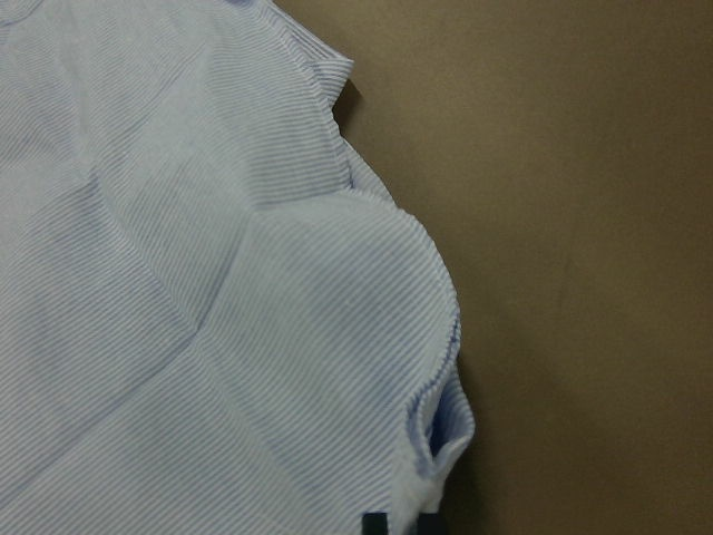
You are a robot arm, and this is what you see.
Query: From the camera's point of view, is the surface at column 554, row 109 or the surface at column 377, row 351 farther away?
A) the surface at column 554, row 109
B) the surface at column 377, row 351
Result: A)
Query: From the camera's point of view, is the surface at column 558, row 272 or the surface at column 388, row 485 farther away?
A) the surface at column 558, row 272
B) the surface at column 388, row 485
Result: A)
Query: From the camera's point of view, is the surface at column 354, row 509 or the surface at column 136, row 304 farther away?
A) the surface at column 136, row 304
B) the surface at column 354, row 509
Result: A)
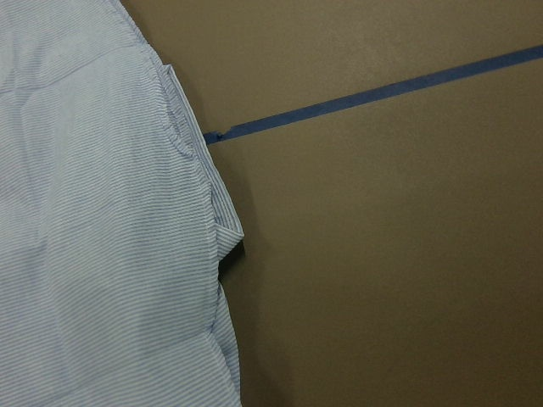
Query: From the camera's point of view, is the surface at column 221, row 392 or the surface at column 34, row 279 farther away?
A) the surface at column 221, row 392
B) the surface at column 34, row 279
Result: B)
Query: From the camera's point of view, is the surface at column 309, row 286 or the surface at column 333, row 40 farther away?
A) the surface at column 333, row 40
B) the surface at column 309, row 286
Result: A)
